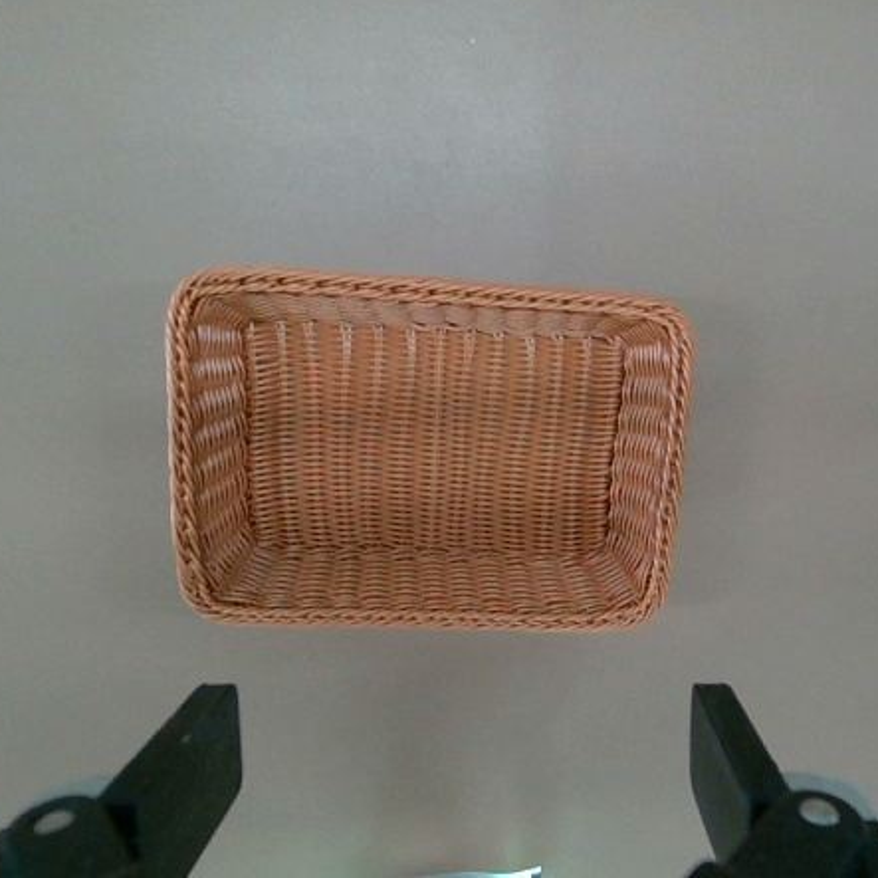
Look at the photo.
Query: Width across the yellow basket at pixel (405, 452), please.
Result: Approx. 24.0 centimeters.
